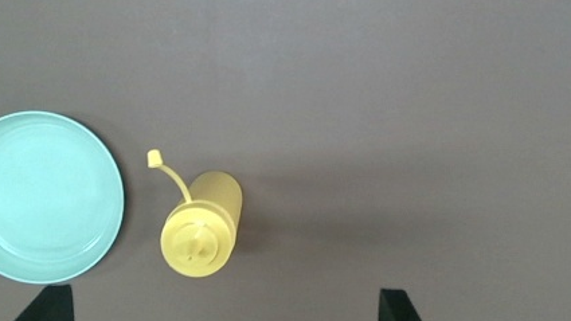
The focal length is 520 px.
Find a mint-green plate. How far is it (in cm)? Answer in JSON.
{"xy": [36, 183], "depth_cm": 60.0}
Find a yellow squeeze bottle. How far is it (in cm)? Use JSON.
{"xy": [200, 230], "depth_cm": 43.4}
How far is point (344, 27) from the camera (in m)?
0.588
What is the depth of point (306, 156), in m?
0.599
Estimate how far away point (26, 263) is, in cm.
60.1
